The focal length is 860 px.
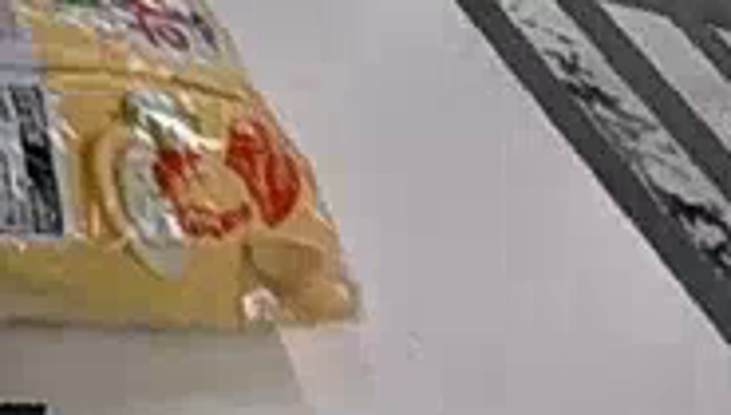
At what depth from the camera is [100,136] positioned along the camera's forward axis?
275 mm

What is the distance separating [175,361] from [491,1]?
2.700m

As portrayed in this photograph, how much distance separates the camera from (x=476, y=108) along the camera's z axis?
1.845ft

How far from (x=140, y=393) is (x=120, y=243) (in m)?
0.060

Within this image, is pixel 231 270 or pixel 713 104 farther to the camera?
pixel 713 104

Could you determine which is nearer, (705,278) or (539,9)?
(705,278)

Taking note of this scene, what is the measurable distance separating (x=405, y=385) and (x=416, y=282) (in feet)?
0.209

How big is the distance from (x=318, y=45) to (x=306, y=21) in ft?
0.077

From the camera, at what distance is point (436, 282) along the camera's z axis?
419mm

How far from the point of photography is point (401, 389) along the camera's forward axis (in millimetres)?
360

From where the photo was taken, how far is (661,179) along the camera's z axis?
2560mm

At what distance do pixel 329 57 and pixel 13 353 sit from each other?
0.287 m

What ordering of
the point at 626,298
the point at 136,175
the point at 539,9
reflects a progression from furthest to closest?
the point at 539,9 → the point at 626,298 → the point at 136,175

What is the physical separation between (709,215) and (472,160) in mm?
2268

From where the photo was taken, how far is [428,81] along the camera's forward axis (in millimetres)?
557

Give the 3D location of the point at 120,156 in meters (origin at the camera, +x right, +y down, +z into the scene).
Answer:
(-0.080, -0.017, 0.276)

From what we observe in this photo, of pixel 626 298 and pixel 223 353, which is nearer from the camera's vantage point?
pixel 223 353

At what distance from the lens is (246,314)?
311mm

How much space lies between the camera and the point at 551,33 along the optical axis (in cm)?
293.2

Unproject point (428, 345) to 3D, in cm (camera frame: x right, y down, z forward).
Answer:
(2.8, 6.1, 38.6)

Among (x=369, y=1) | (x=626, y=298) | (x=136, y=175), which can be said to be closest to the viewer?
(x=136, y=175)

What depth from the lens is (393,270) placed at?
0.407m

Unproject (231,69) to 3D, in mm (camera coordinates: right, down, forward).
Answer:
(-55, -57, 349)
